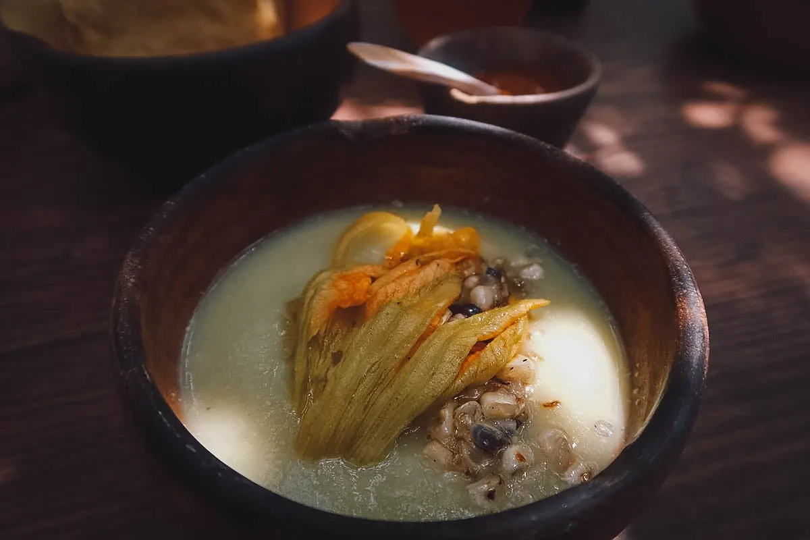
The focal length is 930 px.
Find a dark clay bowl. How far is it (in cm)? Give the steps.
Position in the image: (521, 61)
Edges: (418, 52), (595, 92)
Size in the image = sqrt((595 - 418)**2 + (92 - 52)**2) = 181 px
True size ~ 7.7 cm
Distance = focal length * true size / size in the image = 930 * 7.7 / 181 = 39.6 cm
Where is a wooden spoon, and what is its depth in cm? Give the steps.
Position in the image: (418, 69)
Edges: (345, 46), (499, 93)
Size in the image = sqrt((499 - 345)**2 + (93 - 46)**2) = 161 px
True size ~ 6.4 cm
Distance = focal length * true size / size in the image = 930 * 6.4 / 161 = 37.0 cm
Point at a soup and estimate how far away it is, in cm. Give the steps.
Position in the image: (462, 421)
Edges: (183, 362), (627, 382)
Size in the image = sqrt((627 - 183)**2 + (382 - 362)**2) = 444 px
True size ~ 13.4 cm
Distance = focal length * true size / size in the image = 930 * 13.4 / 444 = 28.1 cm
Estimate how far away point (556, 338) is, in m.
0.298
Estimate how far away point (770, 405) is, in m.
0.307
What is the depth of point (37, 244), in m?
0.356
